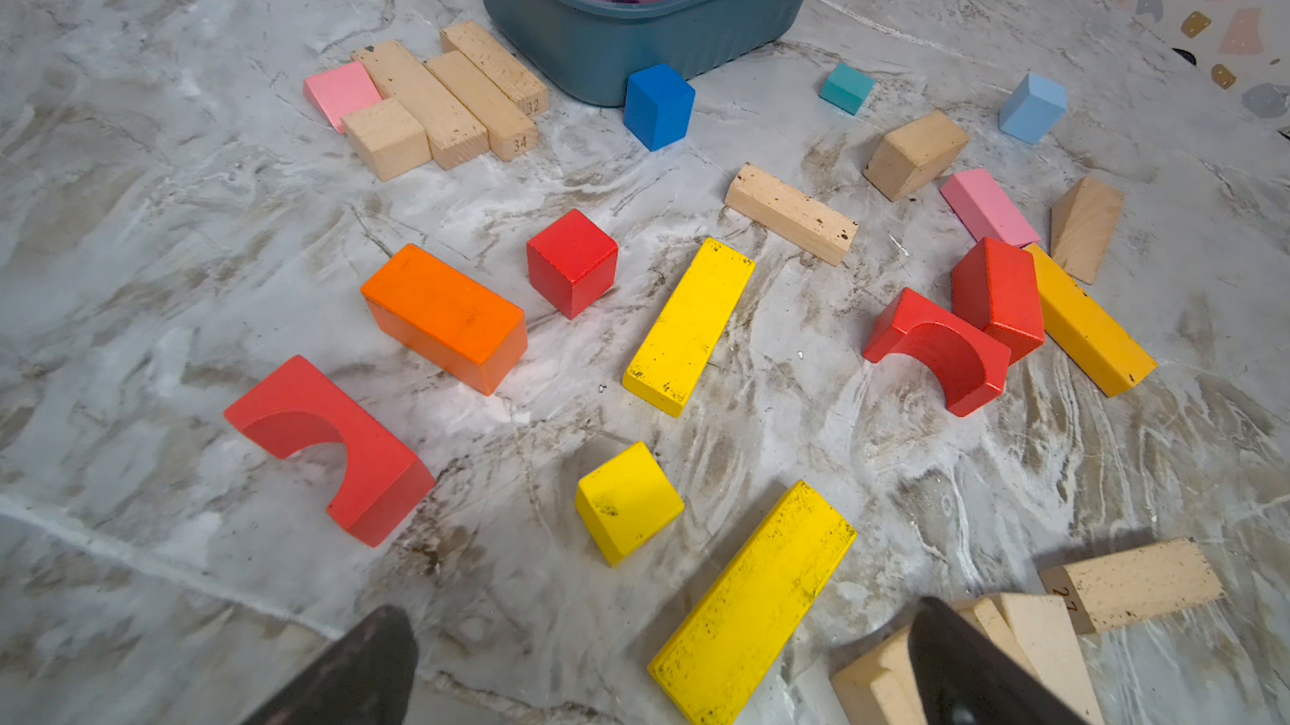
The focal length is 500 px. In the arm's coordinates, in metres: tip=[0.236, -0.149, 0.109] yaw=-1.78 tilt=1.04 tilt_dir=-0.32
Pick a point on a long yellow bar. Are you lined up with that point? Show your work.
Long yellow bar: at (712, 665)
Where the gripper would land if lowered vertically: (613, 649)
Offset right in the picture ≈ 0.032 m
Offset up in the picture ≈ -0.005 m
Picture right, in the arm's axes = (cos(yaw), sin(yaw)) = (cos(-1.78), sin(-1.78)) = (-0.208, -0.978)
Picture up, in the arm's axes = (-sin(yaw), cos(yaw)) = (0.978, -0.208)
Move = offset right * picture right + offset up * picture up = 0.032 * (-0.208, -0.978) + (-0.005) * (0.978, -0.208) = (-0.012, -0.030) m
Target = tip + move = (0.236, -0.149) + (-0.012, -0.030) = (0.224, -0.179) m
Distance to move = sqrt((-0.012)^2 + (-0.030)^2) = 0.032 m
Lined up (within 0.02 m)? 0.032 >= 0.02, so no
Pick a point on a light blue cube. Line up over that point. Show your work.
Light blue cube: at (1036, 106)
Where the gripper would land if lowered vertically: (613, 649)
Offset right in the picture ≈ 0.288 m
Offset up in the picture ≈ 0.320 m
Picture right, in the arm's axes = (cos(yaw), sin(yaw)) = (cos(-1.78), sin(-1.78)) = (-0.208, -0.978)
Picture up, in the arm's axes = (-sin(yaw), cos(yaw)) = (0.978, -0.208)
Move = offset right * picture right + offset up * picture up = 0.288 * (-0.208, -0.978) + 0.320 * (0.978, -0.208) = (0.253, -0.348) m
Target = tip + move = (0.236, -0.149) + (0.253, -0.348) = (0.489, -0.497) m
Distance to move = sqrt(0.253^2 + (-0.348)^2) = 0.430 m
Lined up before the move (within 0.02 m)? 0.430 >= 0.02, so no
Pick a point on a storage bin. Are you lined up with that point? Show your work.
Storage bin: at (590, 42)
Where the gripper would land if lowered vertically: (613, 649)
Offset right in the picture ≈ -0.031 m
Offset up in the picture ≈ 0.259 m
Picture right, in the arm's axes = (cos(yaw), sin(yaw)) = (cos(-1.78), sin(-1.78)) = (-0.208, -0.978)
Picture up, in the arm's axes = (-sin(yaw), cos(yaw)) = (0.978, -0.208)
Move = offset right * picture right + offset up * picture up = -0.031 * (-0.208, -0.978) + 0.259 * (0.978, -0.208) = (0.260, -0.024) m
Target = tip + move = (0.236, -0.149) + (0.260, -0.024) = (0.496, -0.173) m
Distance to move = sqrt(0.260^2 + (-0.024)^2) = 0.261 m
Lined up (within 0.02 m)? 0.261 >= 0.02, so no
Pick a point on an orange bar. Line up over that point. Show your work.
Orange bar: at (432, 308)
Where the gripper would land if lowered vertically: (613, 649)
Offset right in the picture ≈ -0.078 m
Offset up in the picture ≈ 0.104 m
Picture right, in the arm's axes = (cos(yaw), sin(yaw)) = (cos(-1.78), sin(-1.78)) = (-0.208, -0.978)
Picture up, in the arm's axes = (-sin(yaw), cos(yaw)) = (0.978, -0.208)
Move = offset right * picture right + offset up * picture up = -0.078 * (-0.208, -0.978) + 0.104 * (0.978, -0.208) = (0.118, 0.055) m
Target = tip + move = (0.236, -0.149) + (0.118, 0.055) = (0.354, -0.094) m
Distance to move = sqrt(0.118^2 + 0.055^2) = 0.130 m
Lined up before the move (within 0.02 m)? 0.130 >= 0.02, so no
